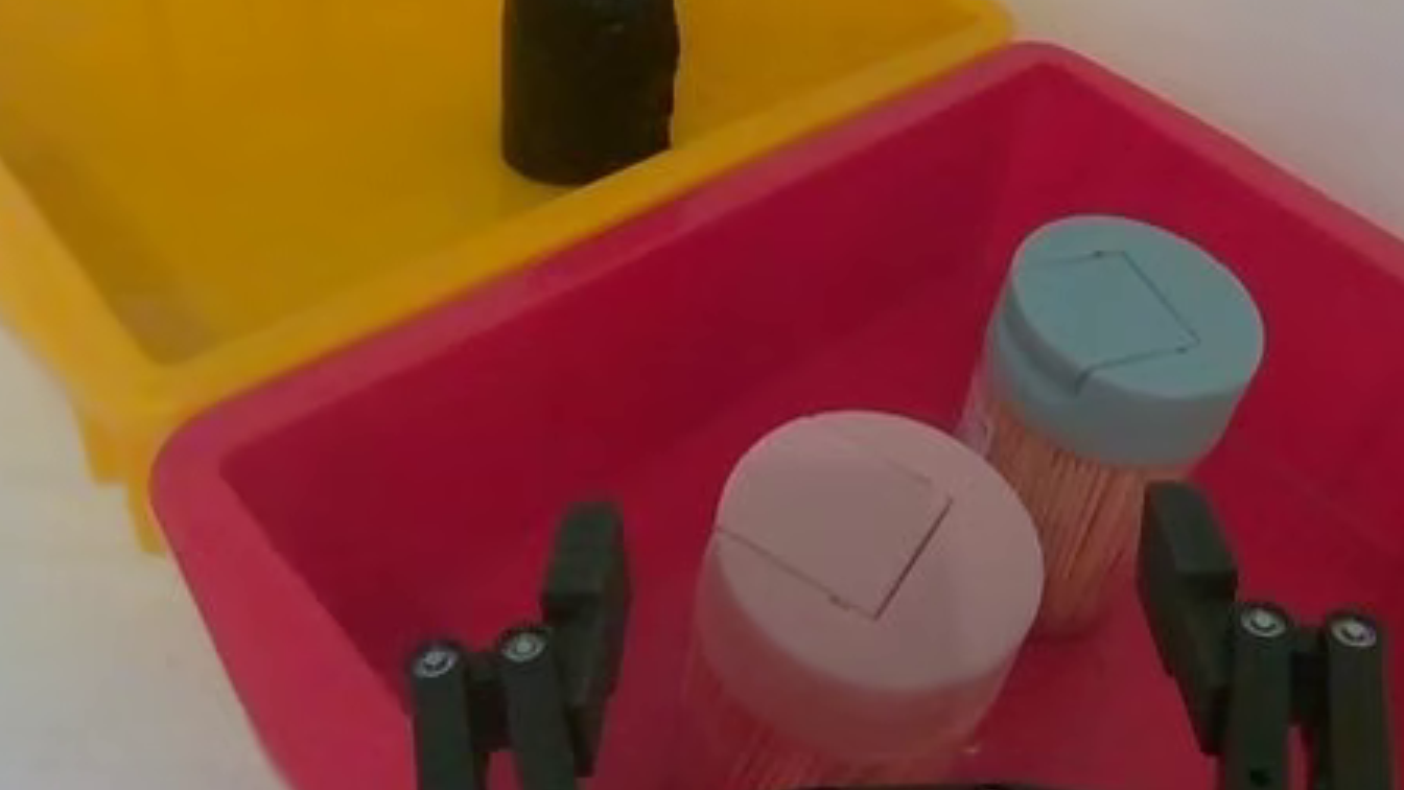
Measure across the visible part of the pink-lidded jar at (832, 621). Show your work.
True span ~ 4.5 cm
Opposite edges: (699, 602), (1015, 647)
Apparent span = sqrt((1015 - 699)**2 + (647 - 602)**2) = 319 px
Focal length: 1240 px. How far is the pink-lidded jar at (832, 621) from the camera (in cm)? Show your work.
Distance = focal length * true span / apparent span = 1240 * 4.5 / 319 = 17.5 cm
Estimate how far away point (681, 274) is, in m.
0.256
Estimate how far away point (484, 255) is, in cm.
23.2
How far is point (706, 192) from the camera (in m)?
0.259
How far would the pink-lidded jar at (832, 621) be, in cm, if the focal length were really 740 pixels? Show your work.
Distance = focal length * true span / apparent span = 740 * 4.5 / 319 = 10.4 cm
